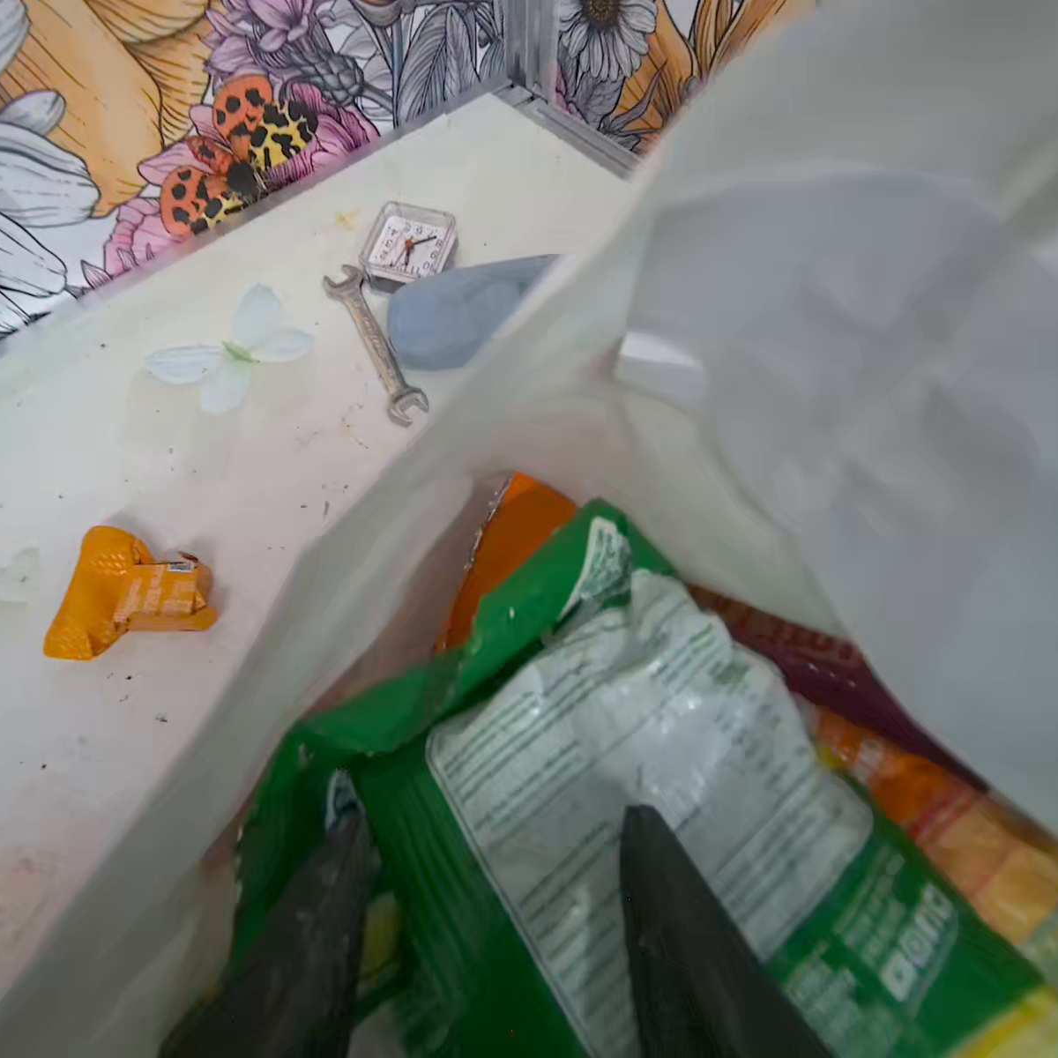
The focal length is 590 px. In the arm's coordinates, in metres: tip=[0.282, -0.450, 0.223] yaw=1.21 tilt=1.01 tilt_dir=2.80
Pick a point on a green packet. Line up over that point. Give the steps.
Green packet: pixel (599, 703)
Going straight down, the gripper lands at: (493, 853)
Gap right in the image ≈ 0.016 m
Gap up in the image ≈ 0.019 m
Image right, in the arm's axes = (cos(yaw), sin(yaw)) = (cos(1.21), sin(1.21)) = (0.353, 0.936)
Image up, in the arm's axes = (-sin(yaw), cos(yaw)) = (-0.936, 0.353)
Move = gap right × image right + gap up × image up = 0.016 × (0.353, 0.936) + 0.019 × (-0.936, 0.353) = (-0.012, 0.022) m
Target = tip + move = (0.282, -0.450) + (-0.012, 0.022) = (0.270, -0.428) m
Length of the move = √((-0.012)² + 0.022²) = 0.025 m
Lined up before the move (within 0.02 m)? 0.025 ≥ 0.02, so no
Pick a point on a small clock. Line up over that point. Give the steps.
Small clock: pixel (410, 244)
Going straight down, the gripper lands at: (493, 853)
Gap right in the image ≈ -0.064 m
Gap up in the image ≈ 0.377 m
Image right, in the arm's axes = (cos(yaw), sin(yaw)) = (cos(1.21), sin(1.21)) = (0.353, 0.936)
Image up, in the arm's axes = (-sin(yaw), cos(yaw)) = (-0.936, 0.353)
Move = gap right × image right + gap up × image up = -0.064 × (0.353, 0.936) + 0.377 × (-0.936, 0.353) = (-0.375, 0.073) m
Target = tip + move = (0.282, -0.450) + (-0.375, 0.073) = (-0.093, -0.377) m
Length of the move = √((-0.375)² + 0.073²) = 0.382 m
Lined up before the move (within 0.02 m)? 0.382 ≥ 0.02, so no
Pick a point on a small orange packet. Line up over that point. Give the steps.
Small orange packet: pixel (128, 592)
Going straight down, the gripper lands at: (493, 853)
Gap right in the image ≈ -0.203 m
Gap up in the image ≈ 0.129 m
Image right, in the arm's axes = (cos(yaw), sin(yaw)) = (cos(1.21), sin(1.21)) = (0.353, 0.936)
Image up, in the arm's axes = (-sin(yaw), cos(yaw)) = (-0.936, 0.353)
Move = gap right × image right + gap up × image up = -0.203 × (0.353, 0.936) + 0.129 × (-0.936, 0.353) = (-0.192, -0.144) m
Target = tip + move = (0.282, -0.450) + (-0.192, -0.144) = (0.090, -0.594) m
Length of the move = √((-0.192)² + (-0.144)²) = 0.240 m
Lined up before the move (within 0.02 m)? 0.240 ≥ 0.02, so no
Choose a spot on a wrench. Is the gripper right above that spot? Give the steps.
Wrench: pixel (346, 288)
Going straight down, the gripper lands at: (493, 853)
Gap right in the image ≈ -0.114 m
Gap up in the image ≈ 0.359 m
Image right, in the arm's axes = (cos(yaw), sin(yaw)) = (cos(1.21), sin(1.21)) = (0.353, 0.936)
Image up, in the arm's axes = (-sin(yaw), cos(yaw)) = (-0.936, 0.353)
Move = gap right × image right + gap up × image up = -0.114 × (0.353, 0.936) + 0.359 × (-0.936, 0.353) = (-0.376, 0.020) m
Target = tip + move = (0.282, -0.450) + (-0.376, 0.020) = (-0.094, -0.430) m
Length of the move = √((-0.376)² + 0.020²) = 0.377 m
Lined up (within 0.02 m)? 0.377 ≥ 0.02, so no
